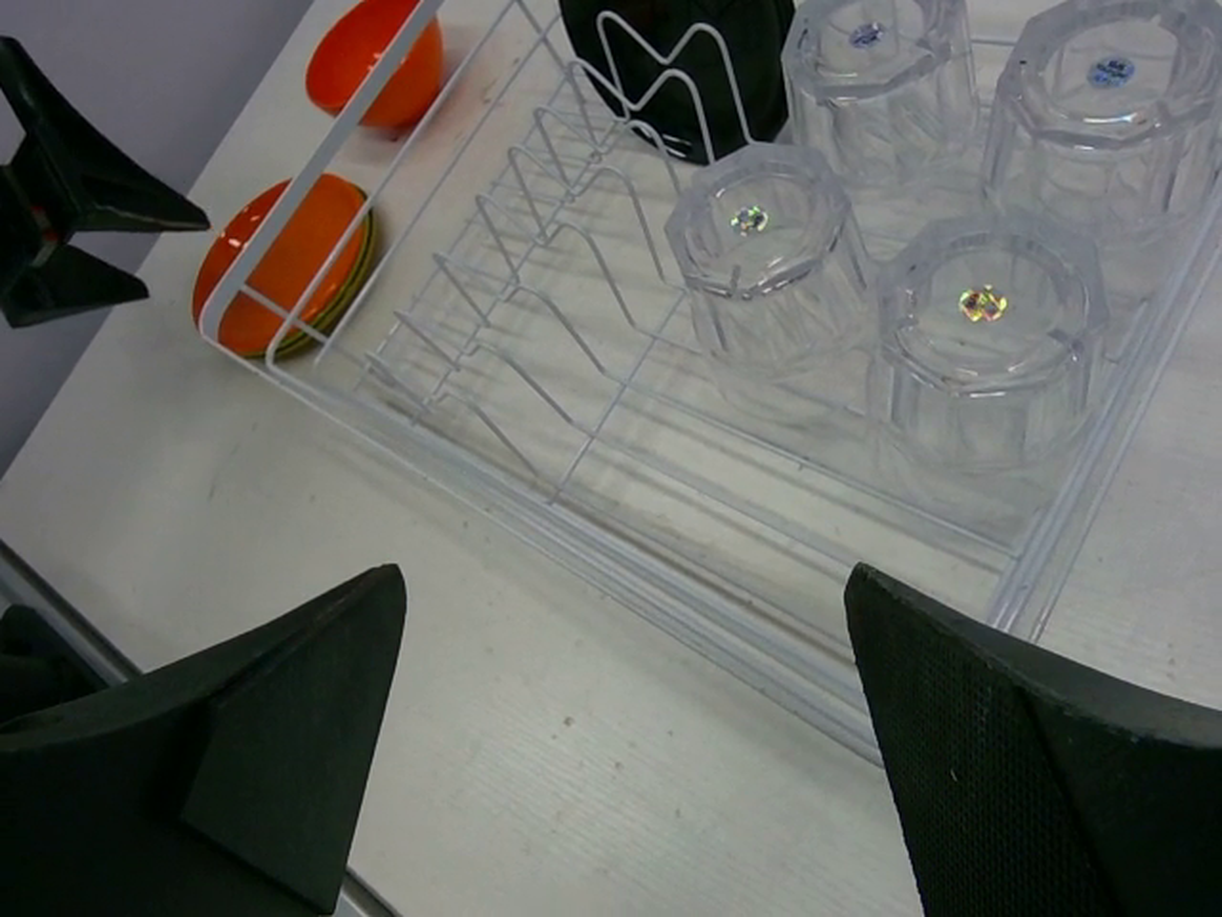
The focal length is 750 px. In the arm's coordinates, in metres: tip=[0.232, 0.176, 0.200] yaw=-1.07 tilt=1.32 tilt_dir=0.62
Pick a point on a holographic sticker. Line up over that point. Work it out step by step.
Holographic sticker: at (982, 304)
Where the gripper would land: (813, 684)
Gap right in the image: about 0.081 m
Gap up in the image: about 0.091 m
Image right, in the arm's axes = (cos(yaw), sin(yaw)) = (cos(-1.07), sin(-1.07)) = (0.480, -0.877)
Image up, in the arm's axes = (-sin(yaw), cos(yaw)) = (0.877, 0.480)
Move = gap right * image right + gap up * image up = 0.081 * (0.480, -0.877) + 0.091 * (0.877, 0.480) = (0.119, -0.027) m
New position = tip + move = (0.232, 0.176) + (0.119, -0.027) = (0.351, 0.149) m
Distance to move = sqrt(0.119^2 + (-0.027)^2) = 0.122 m
Already lined up (within 0.02 m)? 0.122 >= 0.02, so no
